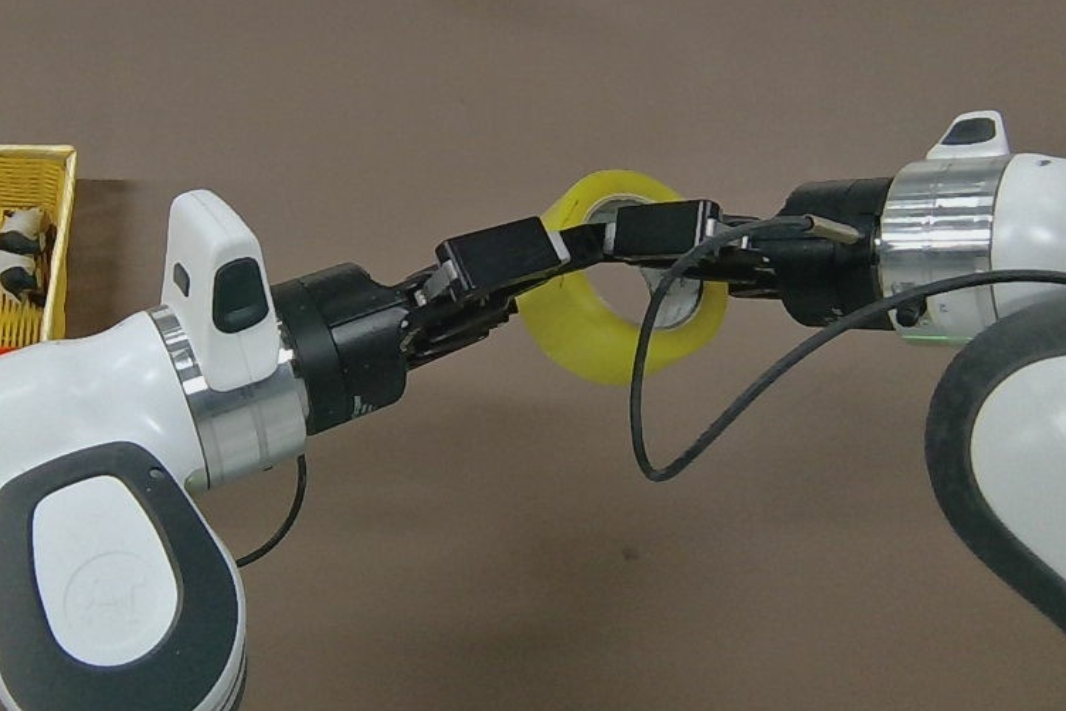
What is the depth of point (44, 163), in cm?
83.8
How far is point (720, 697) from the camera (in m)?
0.833
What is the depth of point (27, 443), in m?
0.389
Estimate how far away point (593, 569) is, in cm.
84.8
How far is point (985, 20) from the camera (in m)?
0.925
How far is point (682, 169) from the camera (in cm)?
89.7
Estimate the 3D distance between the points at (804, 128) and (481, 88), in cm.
30.2
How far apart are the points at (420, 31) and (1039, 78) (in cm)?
58.2
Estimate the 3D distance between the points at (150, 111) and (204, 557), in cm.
61.0
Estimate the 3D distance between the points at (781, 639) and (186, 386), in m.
0.641
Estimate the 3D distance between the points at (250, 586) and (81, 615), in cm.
51.9
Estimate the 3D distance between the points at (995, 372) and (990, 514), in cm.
4.7
